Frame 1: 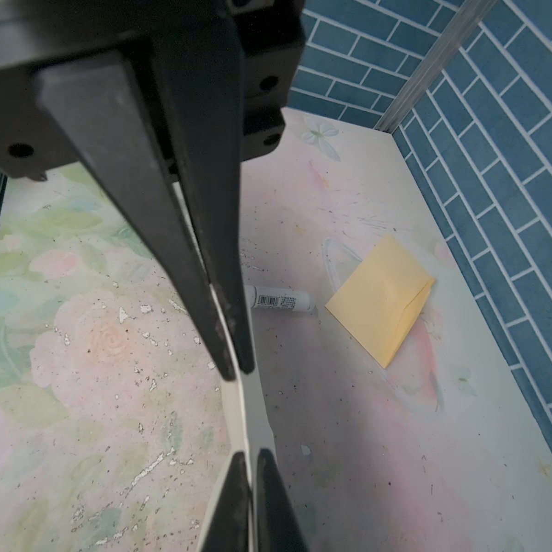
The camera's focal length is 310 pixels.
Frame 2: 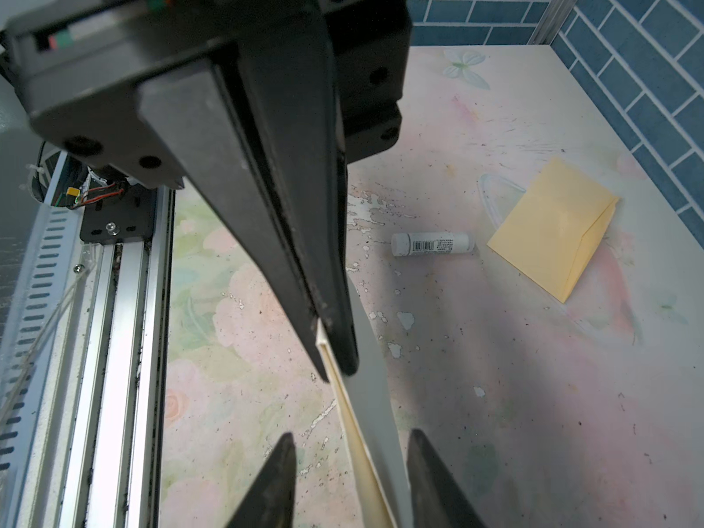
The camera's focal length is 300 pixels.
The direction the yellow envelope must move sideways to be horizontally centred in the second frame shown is left.
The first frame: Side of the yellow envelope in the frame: right.
